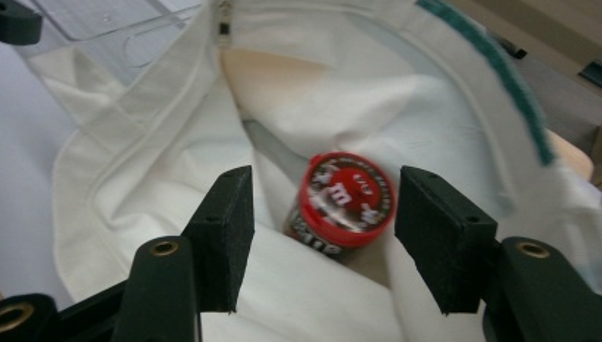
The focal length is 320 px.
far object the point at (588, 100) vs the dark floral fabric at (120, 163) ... no dark floral fabric visible
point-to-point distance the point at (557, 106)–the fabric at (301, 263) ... 199.7 cm
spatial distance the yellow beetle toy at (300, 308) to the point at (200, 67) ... not in view
